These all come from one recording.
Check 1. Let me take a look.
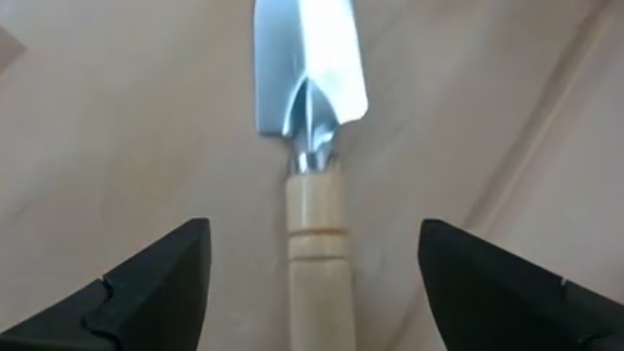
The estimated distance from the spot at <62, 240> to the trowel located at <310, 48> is 3.6 inches.
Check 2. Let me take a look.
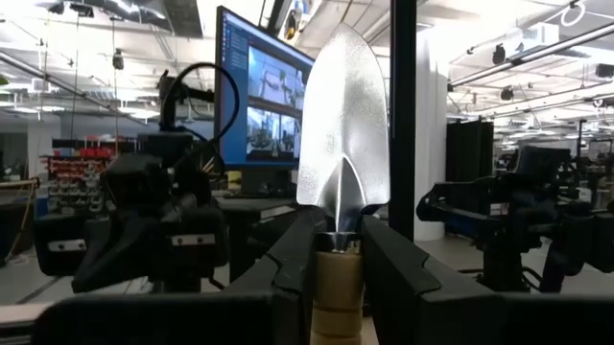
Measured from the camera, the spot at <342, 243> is 3.8 inches away.
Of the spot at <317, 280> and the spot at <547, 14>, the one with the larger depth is the spot at <547, 14>.
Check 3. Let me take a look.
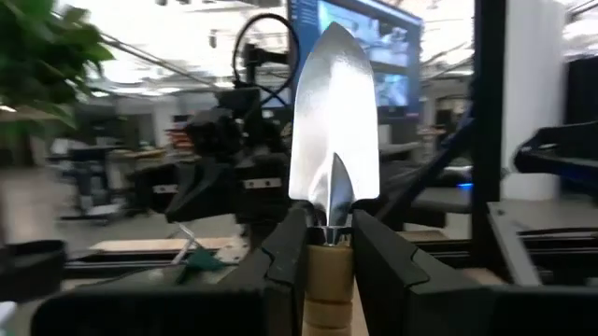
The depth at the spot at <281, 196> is 14.8 inches.
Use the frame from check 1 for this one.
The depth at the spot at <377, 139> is 6.1 inches.
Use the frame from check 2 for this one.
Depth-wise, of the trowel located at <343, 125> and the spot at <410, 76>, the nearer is the trowel located at <343, 125>.
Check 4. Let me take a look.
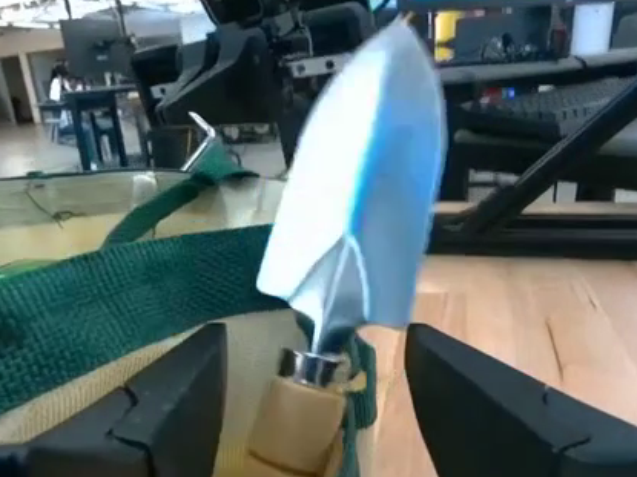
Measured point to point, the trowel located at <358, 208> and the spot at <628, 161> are 21.6 inches apart.
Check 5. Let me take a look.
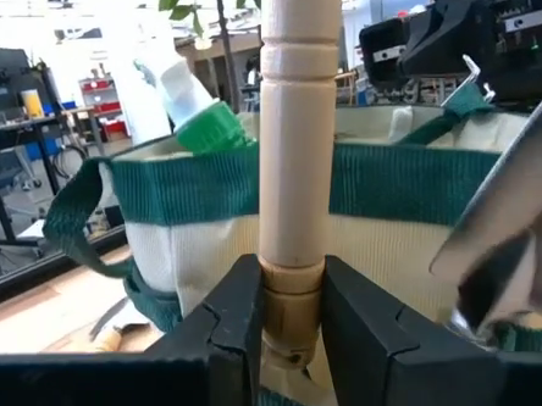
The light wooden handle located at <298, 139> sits 3.3 inches from the camera.
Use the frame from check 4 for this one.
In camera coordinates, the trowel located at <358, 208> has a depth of 3.8 inches.
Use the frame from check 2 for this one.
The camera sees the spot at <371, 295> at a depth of 3.4 inches.
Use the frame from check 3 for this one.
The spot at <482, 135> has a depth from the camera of 16.1 inches.
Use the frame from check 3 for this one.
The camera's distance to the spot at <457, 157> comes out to 16.5 inches.
